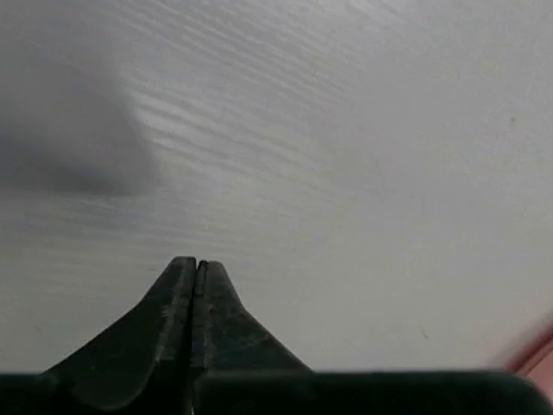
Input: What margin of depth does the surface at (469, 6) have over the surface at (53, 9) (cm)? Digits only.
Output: 5.0
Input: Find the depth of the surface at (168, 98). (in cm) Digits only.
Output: 14.5
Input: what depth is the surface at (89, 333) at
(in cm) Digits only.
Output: 17.9
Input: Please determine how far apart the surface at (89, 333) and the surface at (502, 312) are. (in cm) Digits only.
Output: 19.7
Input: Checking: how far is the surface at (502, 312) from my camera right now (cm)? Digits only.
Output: 28.7
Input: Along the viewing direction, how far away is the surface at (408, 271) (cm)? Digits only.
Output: 23.4
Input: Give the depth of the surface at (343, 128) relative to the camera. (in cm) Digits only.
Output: 17.7
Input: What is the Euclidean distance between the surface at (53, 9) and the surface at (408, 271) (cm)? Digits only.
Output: 16.4
